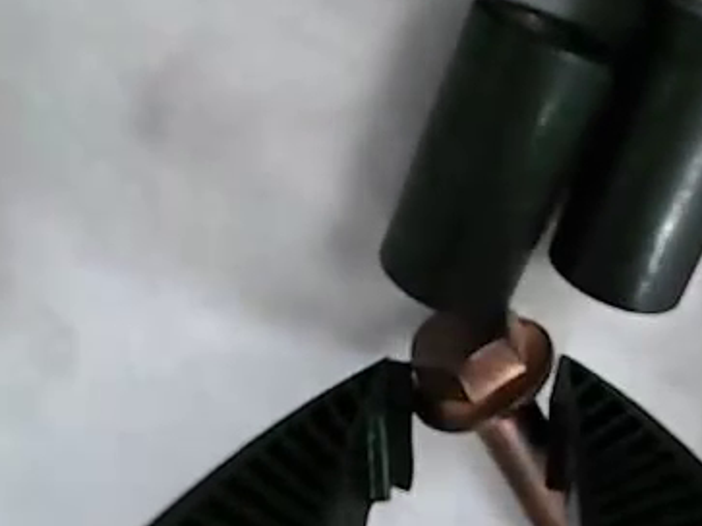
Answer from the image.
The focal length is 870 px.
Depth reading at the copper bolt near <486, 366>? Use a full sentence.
In this image, the depth of the copper bolt near <486, 366> is roughly 118 mm.

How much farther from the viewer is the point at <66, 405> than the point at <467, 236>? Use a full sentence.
The point at <66, 405> is farther from the camera than the point at <467, 236> by 45 mm.

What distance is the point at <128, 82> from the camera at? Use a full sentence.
The z-distance from the camera to the point at <128, 82> is 124 mm.

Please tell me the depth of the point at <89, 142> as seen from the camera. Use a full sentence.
From where the picture was taken, the point at <89, 142> is about 128 mm away.

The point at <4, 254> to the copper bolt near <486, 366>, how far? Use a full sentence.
distance from the point at <4, 254> to the copper bolt near <486, 366> is roughly 74 mm

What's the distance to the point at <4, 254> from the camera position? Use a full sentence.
The distance between the lens and the point at <4, 254> is 137 mm.

